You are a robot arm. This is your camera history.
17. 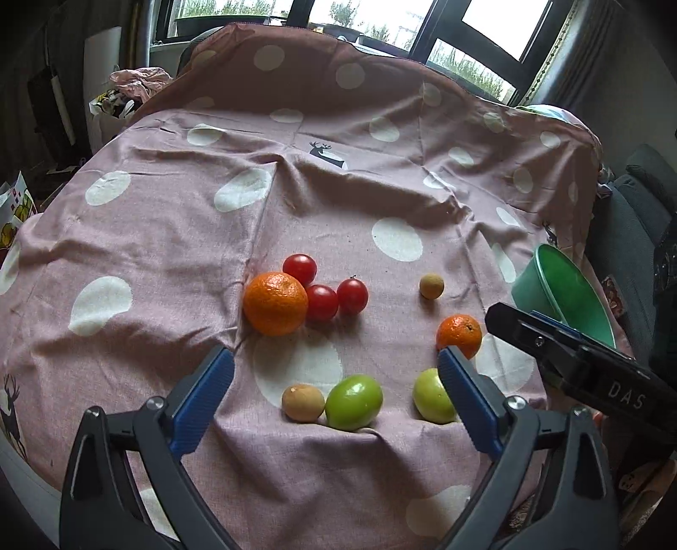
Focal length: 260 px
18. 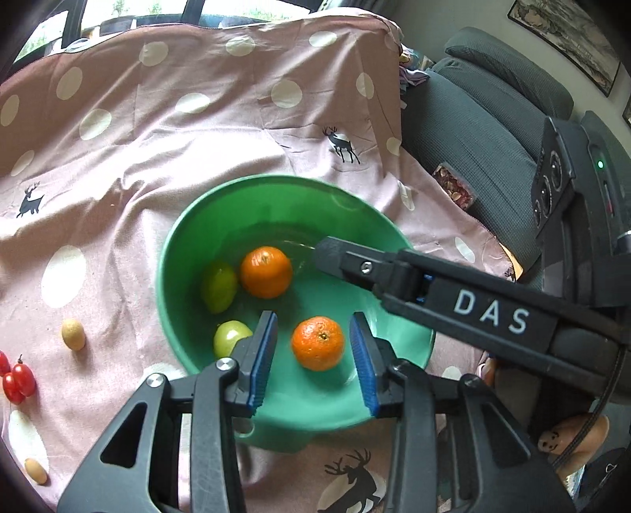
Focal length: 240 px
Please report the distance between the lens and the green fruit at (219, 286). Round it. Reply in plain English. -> The estimated depth of the green fruit at (219, 286) from the camera is 18 cm.
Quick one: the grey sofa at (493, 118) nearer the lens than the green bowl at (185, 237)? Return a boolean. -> false
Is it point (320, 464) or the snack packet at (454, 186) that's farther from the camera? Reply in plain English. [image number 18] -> From the camera's viewpoint, the farther of point (320, 464) and the snack packet at (454, 186) is the snack packet at (454, 186).
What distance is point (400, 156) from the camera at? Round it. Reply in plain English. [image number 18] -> The distance between the camera and point (400, 156) comes out to 56 cm.
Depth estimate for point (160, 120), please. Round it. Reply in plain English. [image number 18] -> From the lens, point (160, 120) is about 30 cm away.
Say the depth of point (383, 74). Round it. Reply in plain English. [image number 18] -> From where the picture was taken, point (383, 74) is about 46 cm away.
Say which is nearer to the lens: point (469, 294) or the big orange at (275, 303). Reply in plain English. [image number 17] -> From the camera's viewpoint, the closer of point (469, 294) and the big orange at (275, 303) is the big orange at (275, 303).
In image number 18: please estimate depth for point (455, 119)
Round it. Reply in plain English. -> The picture puts point (455, 119) at a depth of 54 cm.
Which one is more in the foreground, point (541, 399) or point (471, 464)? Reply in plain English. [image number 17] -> For point (541, 399) versus point (471, 464), closer to the camera is point (471, 464).
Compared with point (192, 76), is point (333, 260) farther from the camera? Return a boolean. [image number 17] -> false
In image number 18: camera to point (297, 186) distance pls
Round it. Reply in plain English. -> The picture puts point (297, 186) at a depth of 23 cm.
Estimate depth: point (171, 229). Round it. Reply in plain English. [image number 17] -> Point (171, 229) lies at roughly 22 cm from the camera.
